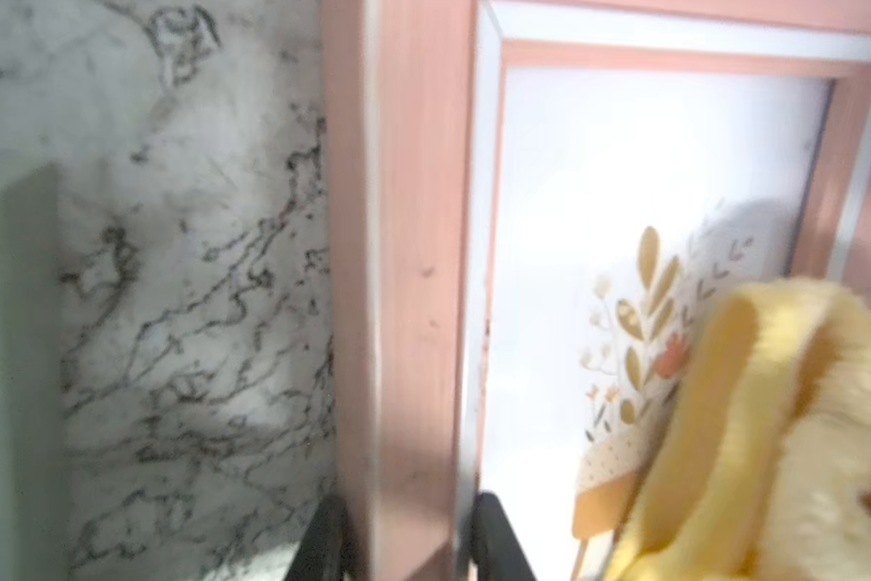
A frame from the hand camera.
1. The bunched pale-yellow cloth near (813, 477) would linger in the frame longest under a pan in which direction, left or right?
Right
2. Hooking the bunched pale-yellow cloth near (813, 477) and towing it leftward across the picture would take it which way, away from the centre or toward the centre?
Toward the centre
